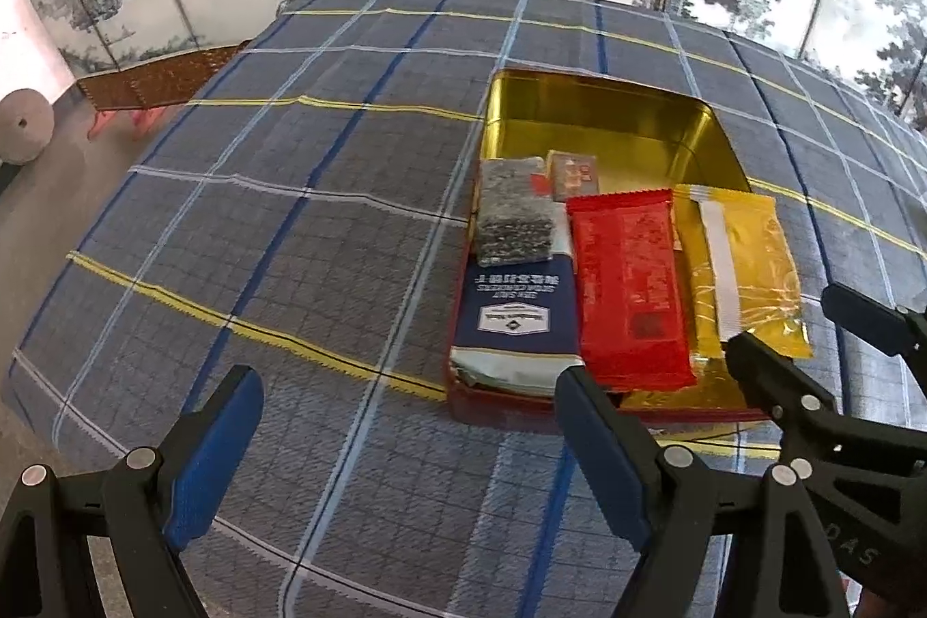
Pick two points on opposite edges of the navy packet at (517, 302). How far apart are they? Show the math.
Physical span ≈ 5.3 cm
Edge pixels: (459, 307), (577, 298)
Span in pixels = sqrt((577 - 459)^2 + (307 - 298)^2) = 118 px
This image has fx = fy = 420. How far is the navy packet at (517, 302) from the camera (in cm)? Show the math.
Distance = focal length * physical span / span in pixels = 420 * 5.3 / 118 = 18.9 cm
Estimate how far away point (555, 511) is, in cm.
16.3
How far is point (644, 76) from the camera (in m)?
0.353
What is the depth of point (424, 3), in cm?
49.1
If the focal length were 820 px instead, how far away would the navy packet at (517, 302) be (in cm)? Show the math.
Distance = focal length * physical span / span in pixels = 820 * 5.3 / 118 = 36.8 cm
